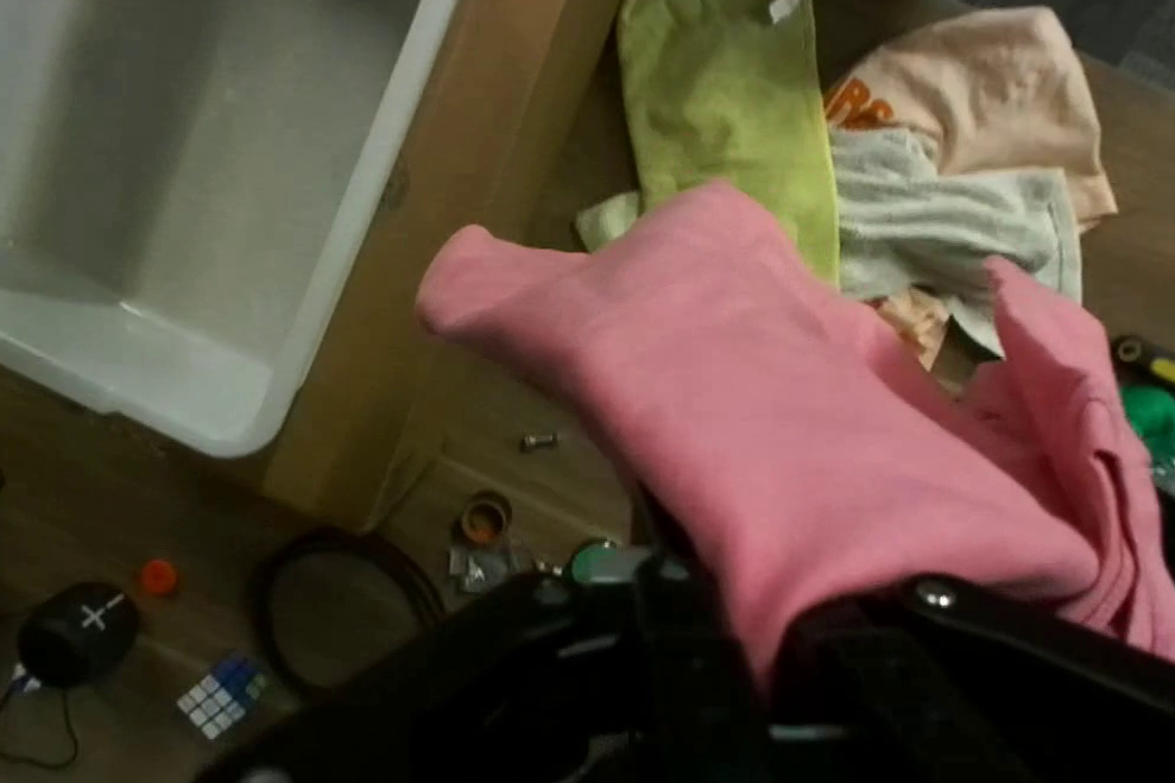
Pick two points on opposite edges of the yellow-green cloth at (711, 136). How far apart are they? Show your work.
Physical span ≈ 15.6 cm
Edge pixels: (633, 145), (825, 124)
Span in pixels = √((825 - 633)² + (145 - 124)²) = 193 px
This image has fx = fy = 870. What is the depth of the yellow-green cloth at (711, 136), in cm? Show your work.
Depth = focal length × physical span / span in pixels = 870 × 15.6 / 193 = 70.3 cm
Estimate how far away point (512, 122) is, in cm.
52.3
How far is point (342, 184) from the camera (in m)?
0.548
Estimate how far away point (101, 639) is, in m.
0.870
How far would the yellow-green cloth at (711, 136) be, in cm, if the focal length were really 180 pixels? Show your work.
Depth = focal length × physical span / span in pixels = 180 × 15.6 / 193 = 14.5 cm
